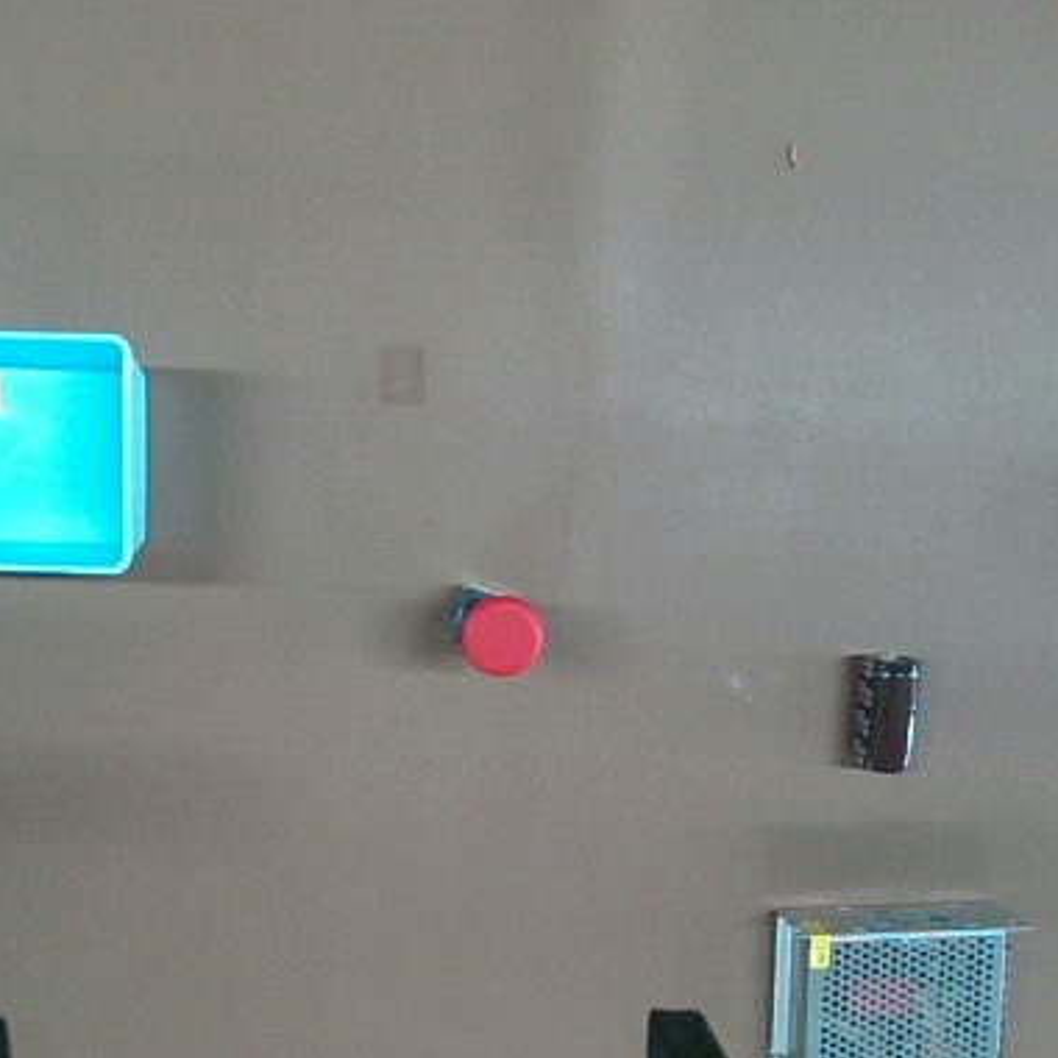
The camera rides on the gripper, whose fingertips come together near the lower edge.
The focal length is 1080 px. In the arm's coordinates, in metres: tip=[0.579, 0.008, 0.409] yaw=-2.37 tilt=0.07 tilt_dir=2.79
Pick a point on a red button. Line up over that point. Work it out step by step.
Red button: at (502, 627)
Where the gripper would land: (362, 634)
Offset right in the image ≈ 0.066 m
Offset up in the image ≈ 0.012 m
Image right, in the arm's axes = (cos(yaw), sin(yaw)) = (cos(-2.37), sin(-2.37)) = (-0.717, -0.697)
Image up, in the arm's axes = (-sin(yaw), cos(yaw)) = (0.697, -0.717)
Move = offset right × image right + offset up × image up = 0.066 × (-0.717, -0.697) + 0.012 × (0.697, -0.717) = (-0.039, -0.055) m
Target = tip + move = (0.579, 0.008) + (-0.039, -0.055) = (0.540, -0.047) m
Length of the move = √((-0.039)² + (-0.055)²) = 0.067 m
Lined up before moving (within 0.02 m)? 0.067 ≥ 0.02, so no
